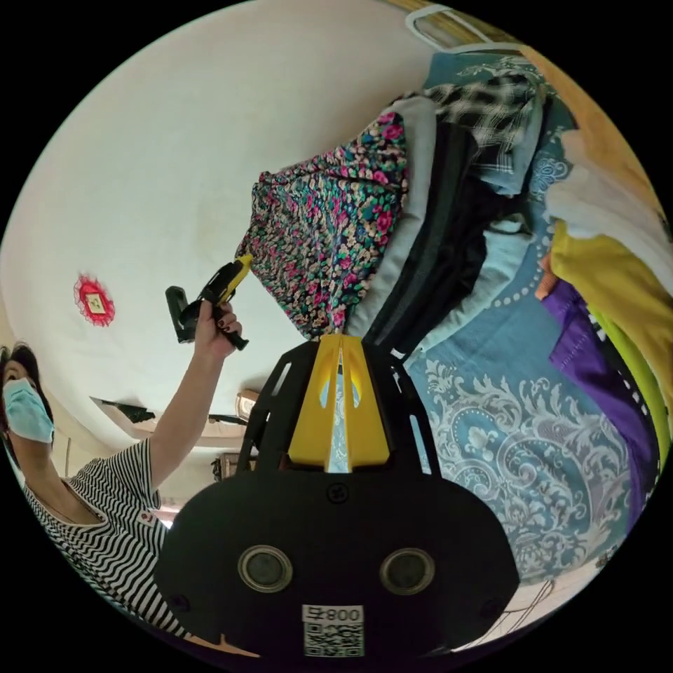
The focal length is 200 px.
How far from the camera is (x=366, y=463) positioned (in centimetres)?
6.0

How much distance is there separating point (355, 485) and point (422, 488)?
0.77 inches

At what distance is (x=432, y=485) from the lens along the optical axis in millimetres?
45

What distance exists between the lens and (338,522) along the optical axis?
3.8 centimetres

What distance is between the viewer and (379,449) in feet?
0.206

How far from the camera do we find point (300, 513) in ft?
0.129

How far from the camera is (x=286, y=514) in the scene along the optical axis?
0.039 m

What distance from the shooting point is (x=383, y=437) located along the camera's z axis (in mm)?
67

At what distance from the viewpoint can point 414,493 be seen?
44 millimetres

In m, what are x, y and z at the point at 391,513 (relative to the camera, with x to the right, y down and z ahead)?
(0.013, 0.044, 0.040)

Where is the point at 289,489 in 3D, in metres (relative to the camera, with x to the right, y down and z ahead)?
(-0.014, 0.040, 0.045)

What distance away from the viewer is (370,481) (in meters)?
0.048

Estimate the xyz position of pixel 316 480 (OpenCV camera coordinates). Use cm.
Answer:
(-0.7, 3.8, 4.8)

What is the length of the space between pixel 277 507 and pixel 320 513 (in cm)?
1.2
